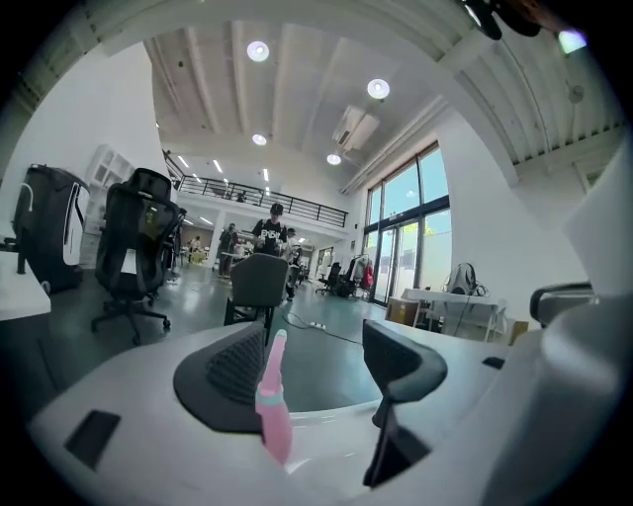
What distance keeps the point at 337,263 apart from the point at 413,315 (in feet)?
10.459

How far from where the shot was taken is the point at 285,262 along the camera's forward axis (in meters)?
1.081

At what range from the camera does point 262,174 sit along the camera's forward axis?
6.165 metres

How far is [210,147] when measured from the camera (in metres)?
4.929

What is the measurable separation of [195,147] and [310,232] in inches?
257.37

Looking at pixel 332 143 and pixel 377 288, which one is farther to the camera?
pixel 332 143

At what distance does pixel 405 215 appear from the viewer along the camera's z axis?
3688 millimetres

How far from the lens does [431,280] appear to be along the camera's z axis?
267.0 cm

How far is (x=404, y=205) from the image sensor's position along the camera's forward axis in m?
3.853

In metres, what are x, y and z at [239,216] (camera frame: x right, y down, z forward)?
(-3.026, -1.374, 5.613)

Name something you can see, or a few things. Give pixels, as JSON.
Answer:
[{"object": "bottle", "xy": [273, 399]}]

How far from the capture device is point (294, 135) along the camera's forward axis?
5.273m

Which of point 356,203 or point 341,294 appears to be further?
point 356,203

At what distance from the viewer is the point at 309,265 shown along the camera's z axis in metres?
7.823

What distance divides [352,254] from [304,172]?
13.553 feet

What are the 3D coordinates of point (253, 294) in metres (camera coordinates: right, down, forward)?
(-0.444, 0.319, 1.024)

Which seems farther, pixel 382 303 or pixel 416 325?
pixel 382 303

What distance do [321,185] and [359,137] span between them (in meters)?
2.716
